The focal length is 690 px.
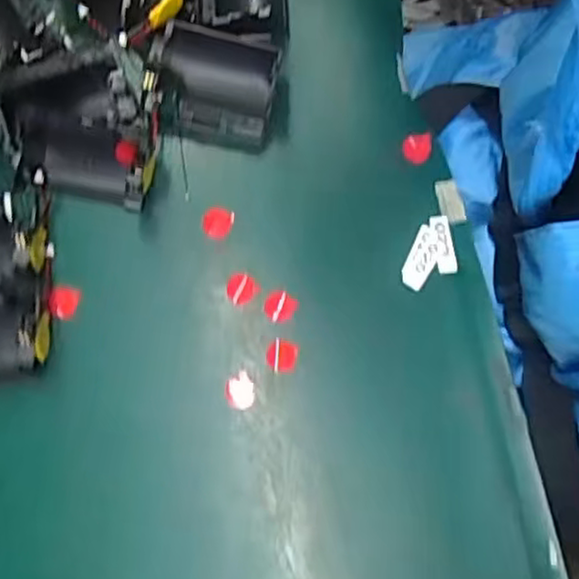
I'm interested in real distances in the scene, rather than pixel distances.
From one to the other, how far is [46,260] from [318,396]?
16.8 cm

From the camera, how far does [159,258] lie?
0.389 metres

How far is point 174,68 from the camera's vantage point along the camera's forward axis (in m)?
0.369

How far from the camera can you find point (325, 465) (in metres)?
0.390

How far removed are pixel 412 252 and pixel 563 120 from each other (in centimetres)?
10.6

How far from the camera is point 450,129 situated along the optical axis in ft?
1.604

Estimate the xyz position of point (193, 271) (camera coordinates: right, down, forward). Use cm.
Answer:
(-5.4, -1.1, 39.0)

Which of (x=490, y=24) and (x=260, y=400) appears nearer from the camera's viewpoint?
(x=260, y=400)

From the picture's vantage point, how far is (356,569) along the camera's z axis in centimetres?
39.5

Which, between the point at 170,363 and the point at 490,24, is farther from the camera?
the point at 490,24

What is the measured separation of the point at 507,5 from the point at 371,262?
53.7 centimetres

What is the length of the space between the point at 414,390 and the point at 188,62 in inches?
8.52

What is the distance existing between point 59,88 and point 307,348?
19.6cm

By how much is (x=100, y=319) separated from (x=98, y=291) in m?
0.016

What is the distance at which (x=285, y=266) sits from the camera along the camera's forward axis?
1.282 feet

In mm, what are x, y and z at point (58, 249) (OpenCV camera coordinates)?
(-130, -23, 387)

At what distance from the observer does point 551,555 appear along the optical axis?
0.390 meters

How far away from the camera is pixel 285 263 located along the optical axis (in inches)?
15.38

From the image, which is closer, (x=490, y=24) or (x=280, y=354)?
(x=280, y=354)

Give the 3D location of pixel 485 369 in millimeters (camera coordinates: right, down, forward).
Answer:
(105, 41, 389)

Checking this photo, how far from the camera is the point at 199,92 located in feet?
1.231
